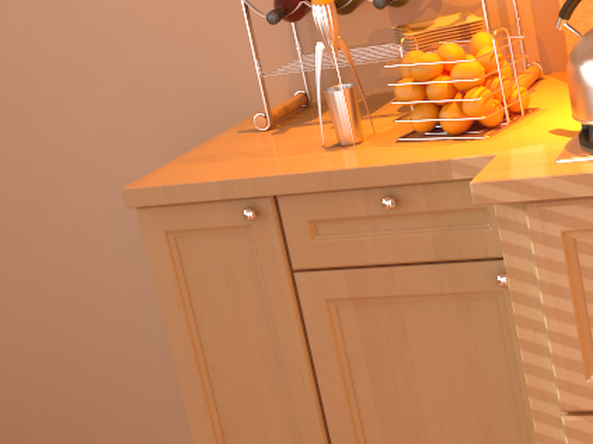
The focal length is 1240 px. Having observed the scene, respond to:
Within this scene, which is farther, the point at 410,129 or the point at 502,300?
the point at 410,129

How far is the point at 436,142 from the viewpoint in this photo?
2.16 meters

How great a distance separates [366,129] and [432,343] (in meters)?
0.45

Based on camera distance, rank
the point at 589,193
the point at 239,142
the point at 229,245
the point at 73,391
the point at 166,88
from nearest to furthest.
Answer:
the point at 589,193 → the point at 229,245 → the point at 239,142 → the point at 166,88 → the point at 73,391

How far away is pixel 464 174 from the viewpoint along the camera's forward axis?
79.9 inches

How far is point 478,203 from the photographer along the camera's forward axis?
6.14 ft

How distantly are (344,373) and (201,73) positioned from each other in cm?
93

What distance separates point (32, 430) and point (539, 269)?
2005 mm

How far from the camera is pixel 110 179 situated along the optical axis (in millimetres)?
3117

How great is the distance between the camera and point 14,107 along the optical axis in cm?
317

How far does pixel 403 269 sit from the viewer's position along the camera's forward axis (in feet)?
7.09

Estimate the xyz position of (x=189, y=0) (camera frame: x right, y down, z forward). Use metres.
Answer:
(-0.24, -0.51, 2.86)

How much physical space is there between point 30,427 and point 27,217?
0.62 metres

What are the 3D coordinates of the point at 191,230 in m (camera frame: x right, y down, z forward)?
(-0.19, 0.01, 2.32)

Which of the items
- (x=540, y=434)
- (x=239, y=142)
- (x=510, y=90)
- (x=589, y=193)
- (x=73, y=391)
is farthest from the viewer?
(x=73, y=391)

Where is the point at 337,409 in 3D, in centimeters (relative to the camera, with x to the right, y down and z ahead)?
(8, 34, 232)

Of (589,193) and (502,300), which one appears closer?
(589,193)

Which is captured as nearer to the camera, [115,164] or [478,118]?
[478,118]

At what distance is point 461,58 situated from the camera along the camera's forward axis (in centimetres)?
218

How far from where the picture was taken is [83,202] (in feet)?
10.4

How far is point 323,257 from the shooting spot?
7.29 ft

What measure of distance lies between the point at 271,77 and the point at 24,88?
0.68 metres

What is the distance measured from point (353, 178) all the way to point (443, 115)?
198 mm
